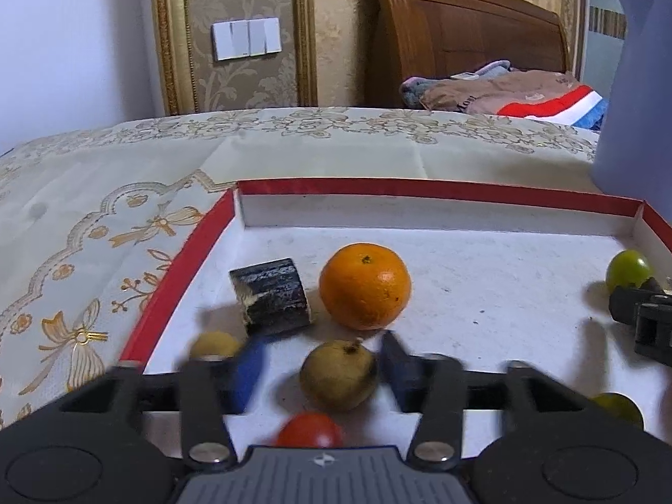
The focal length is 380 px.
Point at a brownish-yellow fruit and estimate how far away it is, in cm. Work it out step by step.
Location: (339, 381)
Endpoints: (316, 402), (365, 347)
Apparent span = √((365 - 316)² + (402 - 347)²) = 74 px
Real span ≈ 2.8 cm
Distance = focal length · real span / apparent span = 380 · 2.8 / 74 = 14.4 cm
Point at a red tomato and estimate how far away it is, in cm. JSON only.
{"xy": [308, 429], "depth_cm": 11.7}
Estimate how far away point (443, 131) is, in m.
0.44
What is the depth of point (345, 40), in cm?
100.1
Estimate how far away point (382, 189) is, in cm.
24.1
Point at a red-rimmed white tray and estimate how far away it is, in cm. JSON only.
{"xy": [183, 260], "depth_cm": 18.2}
